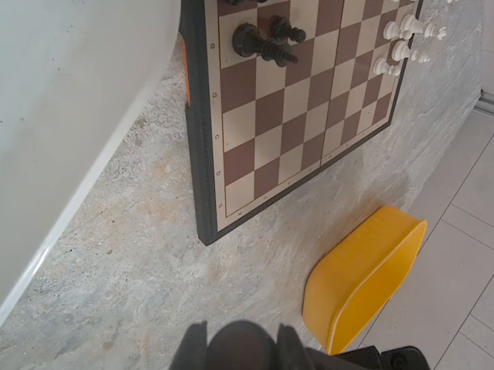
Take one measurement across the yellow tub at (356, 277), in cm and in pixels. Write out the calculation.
Physical size ≈ 22.8 cm
Edges: (310, 330), (412, 217)
Apparent size = sqrt((412 - 310)^2 + (330 - 217)^2) = 152 px
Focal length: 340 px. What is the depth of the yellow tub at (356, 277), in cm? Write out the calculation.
Depth = focal length * physical size / apparent size = 340 * 22.8 / 152 = 51.0 cm
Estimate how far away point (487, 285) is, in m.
0.662
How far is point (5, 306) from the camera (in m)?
0.139
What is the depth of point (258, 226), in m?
0.369
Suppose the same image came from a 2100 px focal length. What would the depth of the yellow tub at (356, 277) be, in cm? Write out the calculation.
Depth = focal length * physical size / apparent size = 2100 * 22.8 / 152 = 315.0 cm
